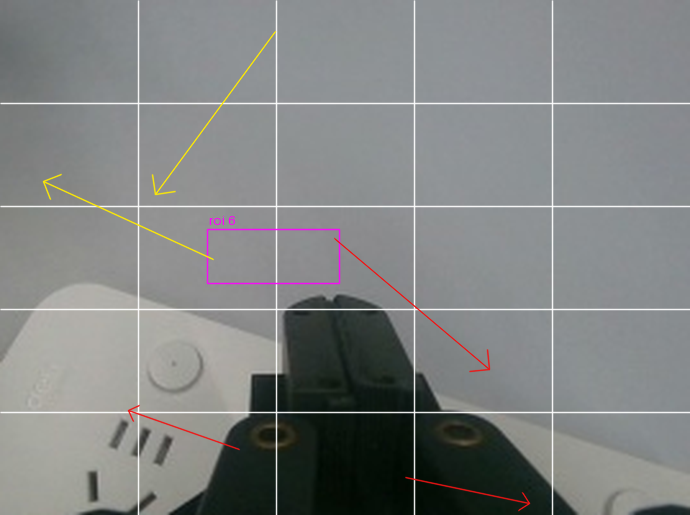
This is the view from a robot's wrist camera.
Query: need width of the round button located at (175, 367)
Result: 1.4 cm
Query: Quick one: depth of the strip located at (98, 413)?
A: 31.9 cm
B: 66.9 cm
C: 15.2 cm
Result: C: 15.2 cm
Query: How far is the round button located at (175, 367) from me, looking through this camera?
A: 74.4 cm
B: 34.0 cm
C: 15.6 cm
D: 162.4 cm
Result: C: 15.6 cm
